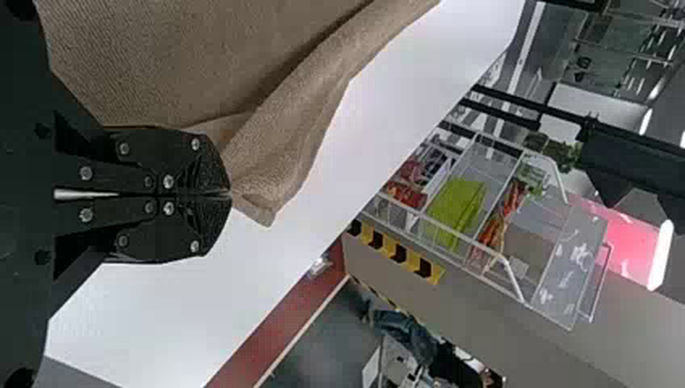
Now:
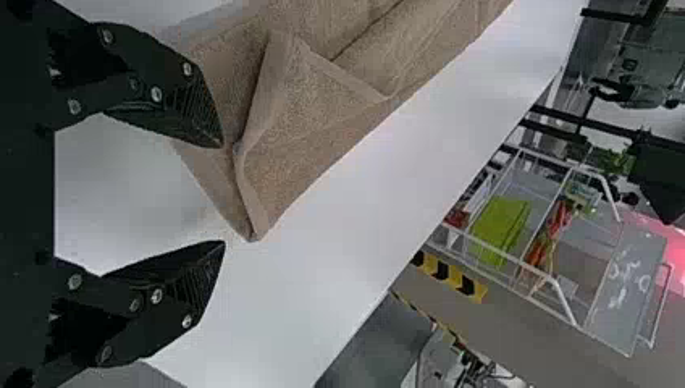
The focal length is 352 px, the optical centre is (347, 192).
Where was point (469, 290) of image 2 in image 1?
[426, 272]
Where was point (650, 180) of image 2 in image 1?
[596, 164]
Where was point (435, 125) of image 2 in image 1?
[365, 72]
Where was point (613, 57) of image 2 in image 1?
[569, 54]
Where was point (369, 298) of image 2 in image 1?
[298, 264]
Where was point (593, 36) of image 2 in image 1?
[550, 32]
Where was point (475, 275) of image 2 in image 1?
[432, 257]
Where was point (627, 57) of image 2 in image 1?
[582, 55]
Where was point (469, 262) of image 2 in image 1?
[426, 244]
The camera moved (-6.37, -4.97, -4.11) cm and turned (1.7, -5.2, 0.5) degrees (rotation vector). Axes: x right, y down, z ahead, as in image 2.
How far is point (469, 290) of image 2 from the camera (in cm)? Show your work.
Match in image 1: (426, 272)
Lens distortion: small
Without the rotation = (426, 272) rotated by (-1.7, 5.2, -0.5) degrees = (462, 284)
Shift in x = 462 - 469 = -7 px, too small to triangulate
Estimated depth ≈ 225.4 cm
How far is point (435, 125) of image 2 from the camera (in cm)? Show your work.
Match in image 1: (365, 72)
Lens distortion: small
Without the rotation = (365, 72) rotated by (-1.7, 5.2, -0.5) degrees = (396, 82)
Shift in y = 82 - 125 = -43 px
Pixels from centre = 82 - 192 = -110 px
Depth = (focal length × move down - pixels from centre × move ahead) / shift = (352 × (-4.97) - (-110) × (-4.11)) / (-43) = (-1749.44 - 452.1) / (-43) = -2201.54 / (-43) = 51.2 cm
